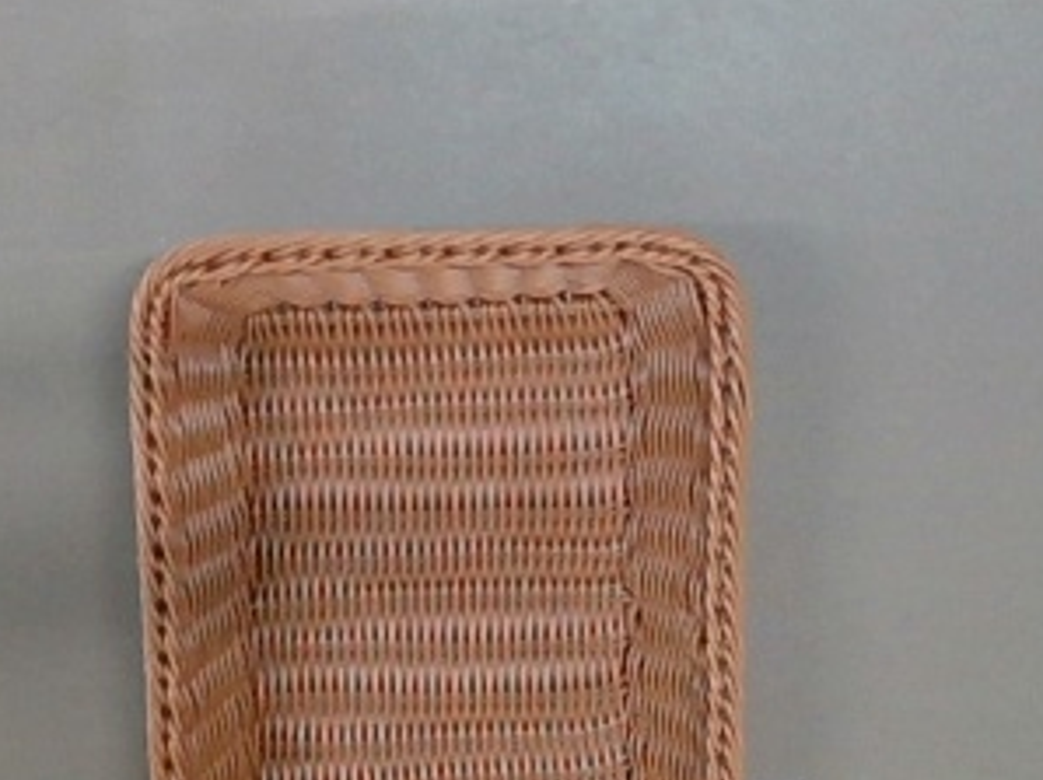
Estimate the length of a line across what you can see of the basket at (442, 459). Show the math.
True span: about 24.0 cm
Opposite edges: (149, 637), (741, 628)
Span in the image = sqrt((741 - 149)^2 + (637 - 628)^2) = 592 px
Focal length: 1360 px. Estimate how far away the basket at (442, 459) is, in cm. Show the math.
Distance = focal length * true span / span in the image = 1360 * 24.0 / 592 = 55.1 cm
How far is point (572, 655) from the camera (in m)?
0.608
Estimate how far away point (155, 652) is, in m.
0.546
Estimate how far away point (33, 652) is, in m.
0.612
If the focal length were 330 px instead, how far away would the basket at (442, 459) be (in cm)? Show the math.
Distance = focal length * true span / span in the image = 330 * 24.0 / 592 = 13.4 cm
